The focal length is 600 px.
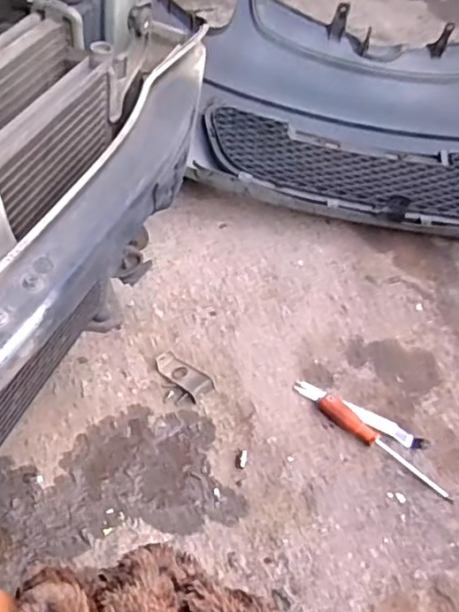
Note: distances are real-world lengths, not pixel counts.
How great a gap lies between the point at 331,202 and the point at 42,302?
101.1 cm

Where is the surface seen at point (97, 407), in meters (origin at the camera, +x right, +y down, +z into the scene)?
(-0.219, 0.168, 0.986)

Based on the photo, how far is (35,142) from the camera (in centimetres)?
46.0

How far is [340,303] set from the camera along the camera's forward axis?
1.222m

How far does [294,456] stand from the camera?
98.2cm

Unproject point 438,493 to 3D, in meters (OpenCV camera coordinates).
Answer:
(0.332, 0.300, 0.972)

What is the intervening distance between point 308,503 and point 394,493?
143 mm

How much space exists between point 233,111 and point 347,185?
12.62 inches

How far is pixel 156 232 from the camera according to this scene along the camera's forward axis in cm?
127.2

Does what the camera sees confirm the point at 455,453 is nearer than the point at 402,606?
No

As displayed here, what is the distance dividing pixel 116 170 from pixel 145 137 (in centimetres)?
6.0

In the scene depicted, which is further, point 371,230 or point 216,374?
point 371,230

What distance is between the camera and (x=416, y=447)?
40.33 inches

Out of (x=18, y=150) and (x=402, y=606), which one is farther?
(x=402, y=606)

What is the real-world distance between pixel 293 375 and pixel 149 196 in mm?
601

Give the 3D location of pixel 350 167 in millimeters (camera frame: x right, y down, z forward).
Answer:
(280, -320, 1439)

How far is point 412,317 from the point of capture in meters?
1.227

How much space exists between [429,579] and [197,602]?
28.35 inches

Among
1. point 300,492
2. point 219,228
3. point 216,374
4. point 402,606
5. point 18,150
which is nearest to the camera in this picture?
point 18,150

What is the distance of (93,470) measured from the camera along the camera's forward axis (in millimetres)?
915

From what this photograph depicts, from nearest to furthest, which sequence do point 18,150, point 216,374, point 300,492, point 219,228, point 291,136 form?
point 18,150
point 300,492
point 216,374
point 219,228
point 291,136

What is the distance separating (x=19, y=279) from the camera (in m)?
0.429

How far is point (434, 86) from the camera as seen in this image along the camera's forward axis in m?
1.558
